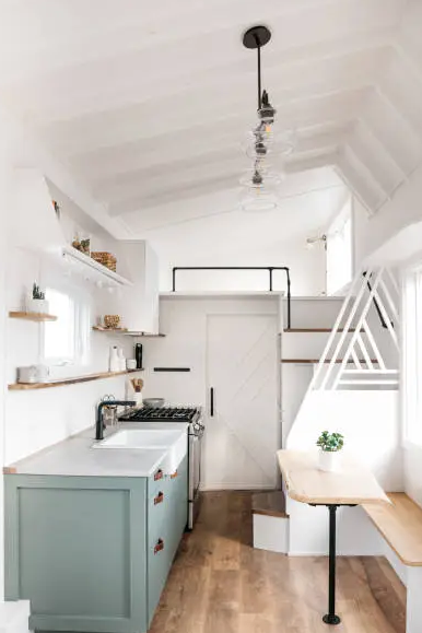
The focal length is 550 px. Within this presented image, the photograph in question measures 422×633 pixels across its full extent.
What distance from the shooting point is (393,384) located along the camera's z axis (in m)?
4.61

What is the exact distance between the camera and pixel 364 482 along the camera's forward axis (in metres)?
3.25

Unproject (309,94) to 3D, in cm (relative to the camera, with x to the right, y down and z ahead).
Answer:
(61, -136, 342)

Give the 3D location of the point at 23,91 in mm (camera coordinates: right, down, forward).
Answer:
(-895, -1075, 2644)

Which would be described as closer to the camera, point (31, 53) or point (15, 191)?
point (31, 53)

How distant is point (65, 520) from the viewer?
8.96 feet

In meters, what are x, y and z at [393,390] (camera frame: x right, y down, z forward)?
(1.43, 0.58, 4.36)

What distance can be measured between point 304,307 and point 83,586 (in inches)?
139

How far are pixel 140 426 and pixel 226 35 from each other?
2.84m

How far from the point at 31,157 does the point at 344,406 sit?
2837 mm

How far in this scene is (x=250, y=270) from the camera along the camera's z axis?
754cm

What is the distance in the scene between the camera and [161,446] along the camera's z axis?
3.45 metres

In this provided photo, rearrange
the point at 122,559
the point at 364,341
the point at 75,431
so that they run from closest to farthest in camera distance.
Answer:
the point at 122,559 < the point at 75,431 < the point at 364,341

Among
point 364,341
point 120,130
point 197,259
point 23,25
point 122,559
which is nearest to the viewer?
point 23,25

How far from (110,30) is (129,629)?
274 cm

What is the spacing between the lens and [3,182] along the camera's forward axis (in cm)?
272

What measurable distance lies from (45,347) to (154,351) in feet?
9.23

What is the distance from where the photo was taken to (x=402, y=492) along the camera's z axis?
4.19 m

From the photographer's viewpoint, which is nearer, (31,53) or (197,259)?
(31,53)

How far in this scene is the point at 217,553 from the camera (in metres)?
4.07

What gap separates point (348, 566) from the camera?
12.6ft

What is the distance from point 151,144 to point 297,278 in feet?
13.5

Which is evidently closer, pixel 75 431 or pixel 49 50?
pixel 49 50
